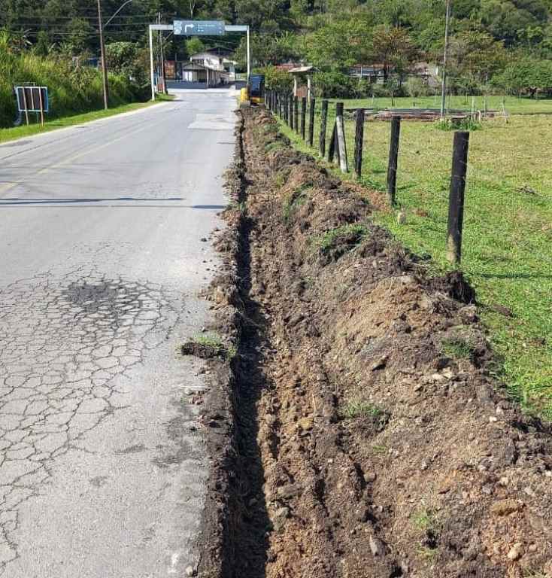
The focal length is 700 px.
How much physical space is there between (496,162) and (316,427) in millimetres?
13894

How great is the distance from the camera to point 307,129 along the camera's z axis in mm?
24141

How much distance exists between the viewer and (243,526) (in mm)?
3426

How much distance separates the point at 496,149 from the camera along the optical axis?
20.0m

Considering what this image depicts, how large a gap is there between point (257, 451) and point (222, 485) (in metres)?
0.57

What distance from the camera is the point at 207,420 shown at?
13.8ft

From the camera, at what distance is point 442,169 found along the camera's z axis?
46.9 feet

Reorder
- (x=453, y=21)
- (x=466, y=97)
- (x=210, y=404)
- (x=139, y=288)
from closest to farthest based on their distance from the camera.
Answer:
(x=210, y=404)
(x=139, y=288)
(x=466, y=97)
(x=453, y=21)

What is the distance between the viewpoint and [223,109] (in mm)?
40812

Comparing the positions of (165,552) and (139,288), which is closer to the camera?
(165,552)

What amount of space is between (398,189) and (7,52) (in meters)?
28.2

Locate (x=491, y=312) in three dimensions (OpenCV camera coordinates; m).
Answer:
(1.73, 0.19, 5.60)

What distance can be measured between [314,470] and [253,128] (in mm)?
22641

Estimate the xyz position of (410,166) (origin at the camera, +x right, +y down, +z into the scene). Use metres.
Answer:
(2.86, -2.59, 14.81)

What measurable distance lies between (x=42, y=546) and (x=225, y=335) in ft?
8.56

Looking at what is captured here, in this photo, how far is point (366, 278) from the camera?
19.2ft

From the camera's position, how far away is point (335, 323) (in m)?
5.62

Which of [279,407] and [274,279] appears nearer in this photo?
[279,407]

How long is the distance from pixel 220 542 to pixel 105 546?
0.51m

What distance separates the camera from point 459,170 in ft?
21.9

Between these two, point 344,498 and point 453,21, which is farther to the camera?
point 453,21

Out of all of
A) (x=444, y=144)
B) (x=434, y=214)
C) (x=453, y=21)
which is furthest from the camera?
(x=453, y=21)

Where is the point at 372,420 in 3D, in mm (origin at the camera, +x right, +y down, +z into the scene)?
(572, 777, 4133)
